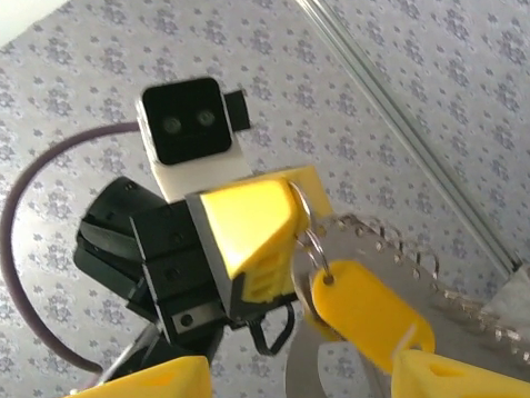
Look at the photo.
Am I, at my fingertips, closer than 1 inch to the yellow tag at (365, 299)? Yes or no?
no
